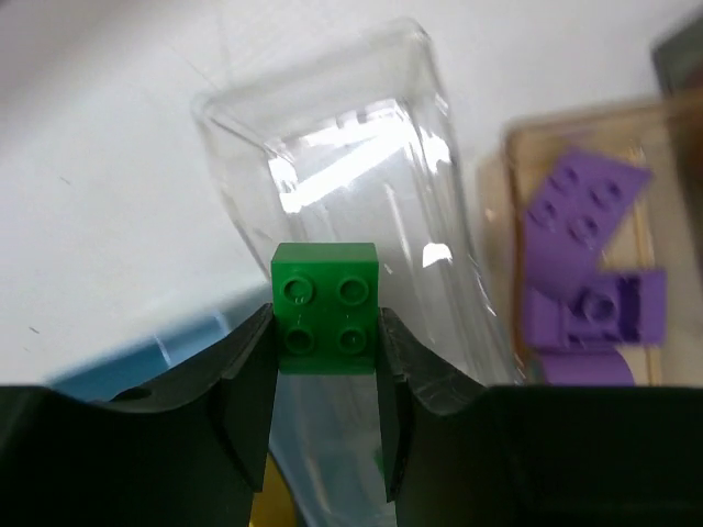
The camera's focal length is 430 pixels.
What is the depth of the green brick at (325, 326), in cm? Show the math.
Actual size ≈ 4.2 cm
Edge pixels: (325, 244), (325, 373)
Apparent size = 373 - 244 = 129 px
Distance = focal length · actual size / apparent size = 430 · 4.2 / 129 = 14.0 cm
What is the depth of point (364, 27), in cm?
19.7
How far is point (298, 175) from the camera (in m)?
0.207
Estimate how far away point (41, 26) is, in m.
0.214
